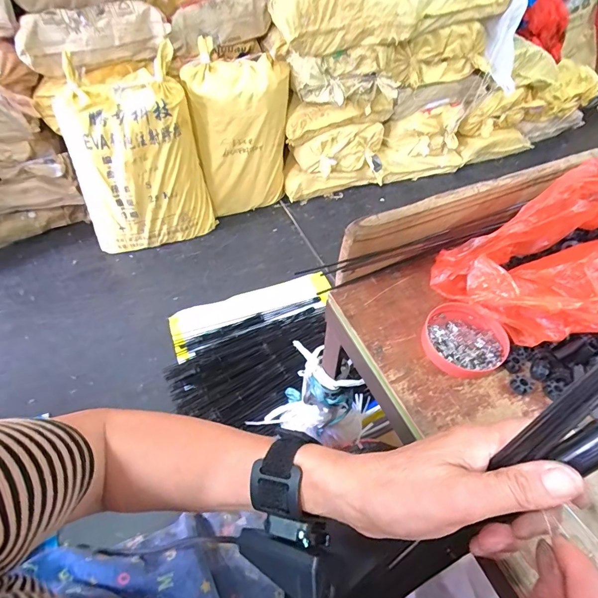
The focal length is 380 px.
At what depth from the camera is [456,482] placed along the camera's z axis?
194 millimetres

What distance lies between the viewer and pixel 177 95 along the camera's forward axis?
1211 millimetres

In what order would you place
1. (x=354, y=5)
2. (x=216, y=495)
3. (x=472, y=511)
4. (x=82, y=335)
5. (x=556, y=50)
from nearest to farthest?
(x=472, y=511) < (x=216, y=495) < (x=354, y=5) < (x=82, y=335) < (x=556, y=50)

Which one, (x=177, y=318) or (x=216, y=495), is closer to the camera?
(x=216, y=495)

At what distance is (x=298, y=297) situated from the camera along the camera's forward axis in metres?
1.39

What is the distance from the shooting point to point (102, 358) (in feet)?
4.31

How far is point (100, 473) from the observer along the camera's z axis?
286 millimetres

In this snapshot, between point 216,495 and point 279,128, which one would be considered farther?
point 279,128

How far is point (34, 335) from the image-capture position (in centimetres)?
138.6

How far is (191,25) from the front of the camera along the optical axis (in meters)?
1.25

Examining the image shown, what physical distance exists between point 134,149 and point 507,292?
1.25m

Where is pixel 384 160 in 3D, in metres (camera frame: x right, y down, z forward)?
(0.385, -0.623, 1.719)

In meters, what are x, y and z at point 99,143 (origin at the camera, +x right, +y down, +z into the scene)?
(-0.641, -0.499, 1.221)

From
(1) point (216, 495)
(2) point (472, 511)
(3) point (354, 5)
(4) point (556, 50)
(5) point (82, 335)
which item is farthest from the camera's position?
(4) point (556, 50)

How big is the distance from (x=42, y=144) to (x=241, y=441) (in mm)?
1642

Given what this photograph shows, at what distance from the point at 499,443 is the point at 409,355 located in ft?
0.60

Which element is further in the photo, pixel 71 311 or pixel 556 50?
pixel 556 50

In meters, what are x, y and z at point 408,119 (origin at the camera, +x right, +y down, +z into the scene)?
(0.463, -0.761, 1.615)

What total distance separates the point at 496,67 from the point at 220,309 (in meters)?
1.41

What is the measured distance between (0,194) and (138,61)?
76.4 centimetres

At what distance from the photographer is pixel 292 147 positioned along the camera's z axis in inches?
60.30

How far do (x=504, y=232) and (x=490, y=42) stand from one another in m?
1.43

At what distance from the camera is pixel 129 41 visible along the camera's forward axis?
123.6 centimetres
